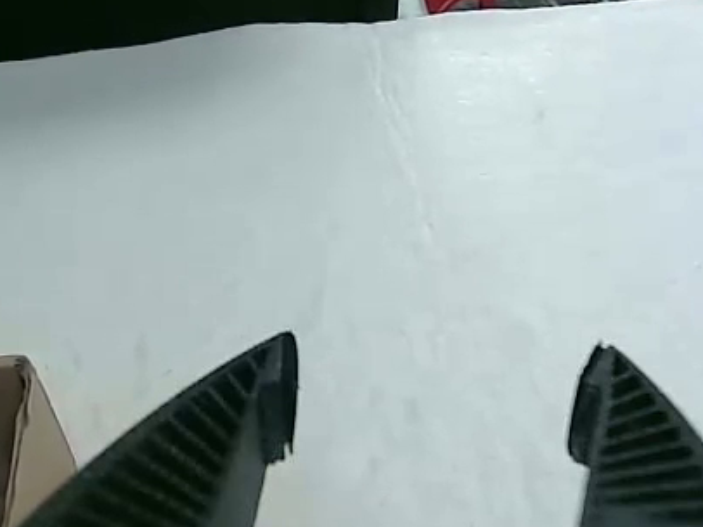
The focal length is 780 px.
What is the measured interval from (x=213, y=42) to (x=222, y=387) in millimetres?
397

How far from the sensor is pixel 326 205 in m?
0.35

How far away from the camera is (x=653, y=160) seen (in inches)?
14.54

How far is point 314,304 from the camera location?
0.30 meters

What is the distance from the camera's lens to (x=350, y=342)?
28.3 cm

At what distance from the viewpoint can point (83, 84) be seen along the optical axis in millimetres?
438

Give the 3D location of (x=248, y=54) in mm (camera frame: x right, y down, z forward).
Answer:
(-61, -124, 464)

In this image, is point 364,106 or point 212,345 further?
point 364,106

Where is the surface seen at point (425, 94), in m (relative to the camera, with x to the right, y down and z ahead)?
(0.040, -0.091, 0.421)

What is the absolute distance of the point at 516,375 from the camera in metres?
0.27

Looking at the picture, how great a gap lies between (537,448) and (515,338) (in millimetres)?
48

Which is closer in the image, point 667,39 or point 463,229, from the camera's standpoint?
point 463,229

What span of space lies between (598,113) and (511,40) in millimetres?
91

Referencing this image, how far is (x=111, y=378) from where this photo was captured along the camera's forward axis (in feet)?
0.89

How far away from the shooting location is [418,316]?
0.29 m

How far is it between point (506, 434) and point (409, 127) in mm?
191

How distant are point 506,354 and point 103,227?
0.587ft

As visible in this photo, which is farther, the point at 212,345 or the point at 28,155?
the point at 28,155

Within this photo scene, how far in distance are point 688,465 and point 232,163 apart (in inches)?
11.76

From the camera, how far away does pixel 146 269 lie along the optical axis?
315mm

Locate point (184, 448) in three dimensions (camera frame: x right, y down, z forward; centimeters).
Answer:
(-2.2, 2.4, 10.2)
